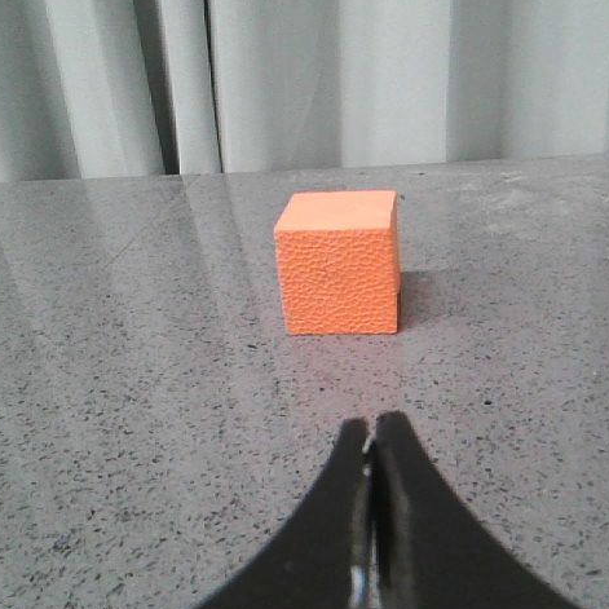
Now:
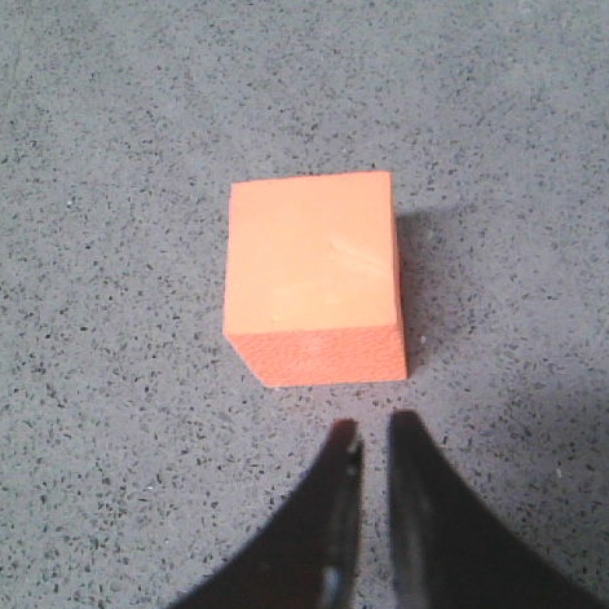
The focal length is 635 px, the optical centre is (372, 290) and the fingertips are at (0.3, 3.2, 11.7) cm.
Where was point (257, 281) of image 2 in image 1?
[302, 215]
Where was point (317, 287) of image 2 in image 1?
[340, 217]
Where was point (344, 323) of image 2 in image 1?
[355, 227]
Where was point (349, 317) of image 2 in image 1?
[359, 225]
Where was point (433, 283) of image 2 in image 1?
[424, 297]
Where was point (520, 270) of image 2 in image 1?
[489, 293]
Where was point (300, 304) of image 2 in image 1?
[328, 221]
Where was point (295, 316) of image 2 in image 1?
[323, 224]
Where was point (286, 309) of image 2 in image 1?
[318, 223]
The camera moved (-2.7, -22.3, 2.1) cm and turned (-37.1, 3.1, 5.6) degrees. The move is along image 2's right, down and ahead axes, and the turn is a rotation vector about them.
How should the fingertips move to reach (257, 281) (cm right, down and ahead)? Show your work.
In image 1: (302, 215)
Lens distortion: small
Corrected for the turn = (302, 215) rotated by (37.1, -3.1, -5.6) degrees = (197, -308)
Parallax in y = -308 - 281 = -589 px
Pixels from centre = -308 - 290 = -598 px
Depth = (focal length * move down - pixels from centre * move ahead) / parallax = (635 * (-22.3) - (-598) * 2.1) / (-589) = (-14160.5 - (-1255.8)) / (-589) = -12904.7 / (-589) = 21.9 cm
Right of the camera = (x - centre x) * depth / focal length = (257 - 372) * 21.9 / 635 = -4.0 cm
Down from the camera = (y - centre y) * depth / focal length = (281 - 290) * 21.9 / 635 = -0.3 cm
From the fingertips = (right, down, depth) - fingertips = (-4.0, -0.3, 21.9) - (0.3, 3.2, 11.7) = (-4.3, -3.5, 10.2) cm
Would closing now pinch that exact spot? no
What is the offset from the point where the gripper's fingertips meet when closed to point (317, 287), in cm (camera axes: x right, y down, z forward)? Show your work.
In image 1: (340, 217)
Lens distortion: small
Corrected for the turn = (340, 217) rotated by (37.1, -3.1, -5.6) degrees = (250, -309)
Parallax in y = -309 - 287 = -596 px
Pixels from centre = -309 - 290 = -599 px
Depth = (focal length * move down - pixels from centre * move ahead) / parallax = (635 * (-22.3) - (-599) * 2.1) / (-596) = (-14160.5 - (-1257.9)) / (-596) = -12902.6 / (-596) = 21.6 cm
Right of the camera = (x - centre x) * depth / focal length = (317 - 372) * 21.6 / 635 = -1.9 cm
Down from the camera = (y - centre y) * depth / focal length = (287 - 290) * 21.6 / 635 = -0.1 cm
From the fingertips = (right, down, depth) - fingertips = (-1.9, -0.1, 21.6) - (0.3, 3.2, 11.7) = (-2.2, -3.3, 9.9) cm
Would closing now pinch that exact spot? no
